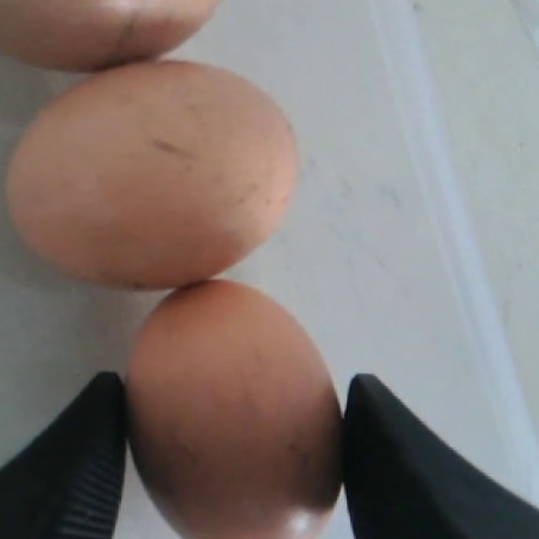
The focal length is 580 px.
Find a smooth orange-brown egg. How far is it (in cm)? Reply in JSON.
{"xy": [232, 429], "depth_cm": 9.2}
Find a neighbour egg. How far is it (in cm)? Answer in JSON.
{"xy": [152, 173], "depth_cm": 9.1}
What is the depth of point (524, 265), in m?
0.23
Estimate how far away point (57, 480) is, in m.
0.08
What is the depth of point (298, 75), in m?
0.17
